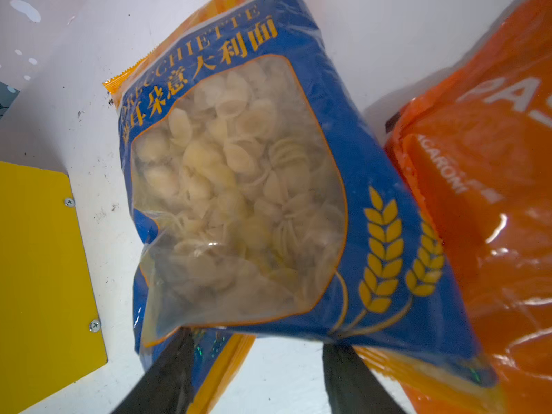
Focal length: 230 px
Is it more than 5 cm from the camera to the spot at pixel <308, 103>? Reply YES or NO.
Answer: YES
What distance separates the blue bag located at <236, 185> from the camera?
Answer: 11.1 cm
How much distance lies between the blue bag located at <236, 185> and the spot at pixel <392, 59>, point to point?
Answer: 13.4 cm
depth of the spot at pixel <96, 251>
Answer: 22.8 cm
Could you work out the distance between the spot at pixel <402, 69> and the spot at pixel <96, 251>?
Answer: 30.5 cm
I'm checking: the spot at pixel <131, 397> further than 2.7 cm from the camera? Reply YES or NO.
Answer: YES
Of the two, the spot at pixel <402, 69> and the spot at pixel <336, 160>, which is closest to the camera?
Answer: the spot at pixel <336, 160>
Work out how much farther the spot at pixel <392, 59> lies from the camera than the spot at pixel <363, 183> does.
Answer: 6.6 cm
